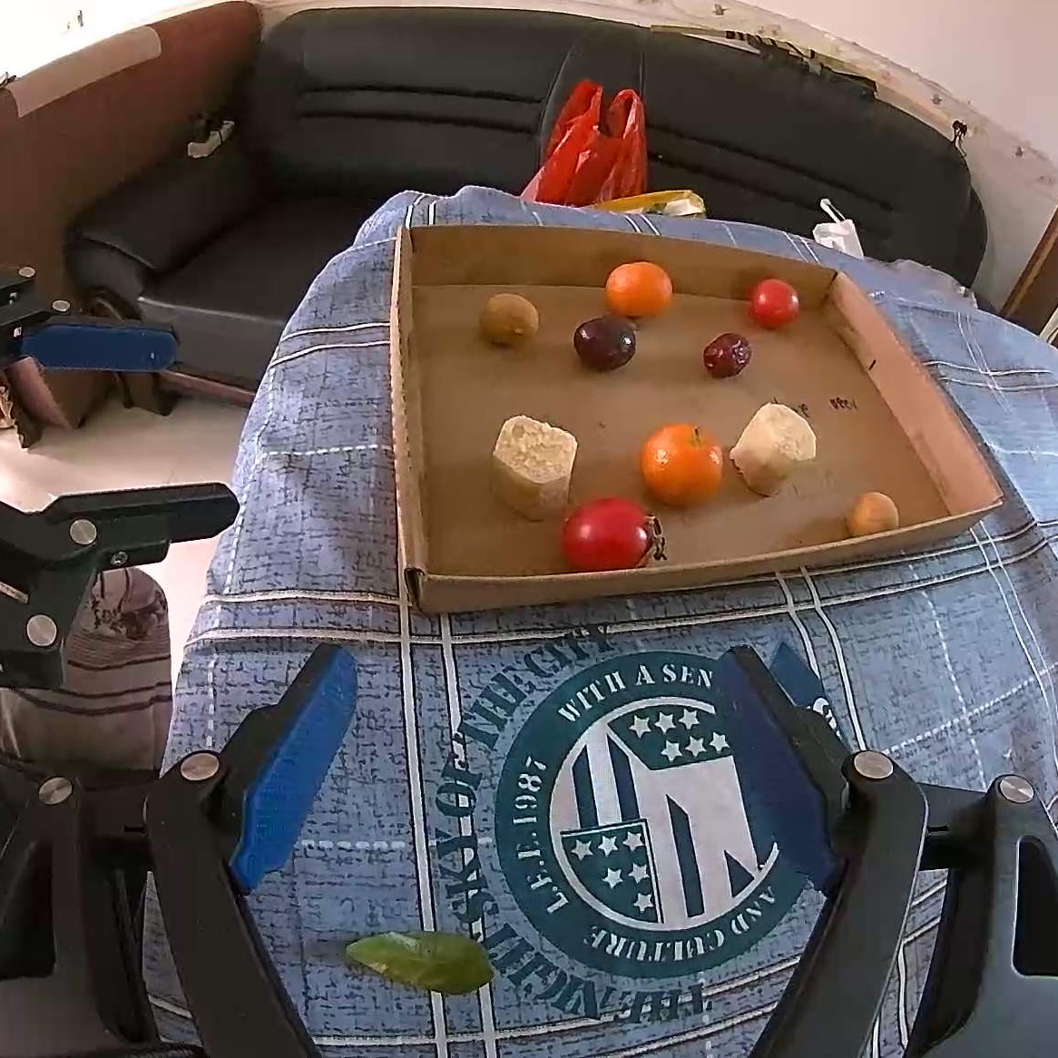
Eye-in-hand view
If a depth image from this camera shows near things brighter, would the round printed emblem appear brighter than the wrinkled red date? Yes
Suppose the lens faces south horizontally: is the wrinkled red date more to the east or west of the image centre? West
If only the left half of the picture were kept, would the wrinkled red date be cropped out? Yes
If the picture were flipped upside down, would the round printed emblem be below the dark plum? No
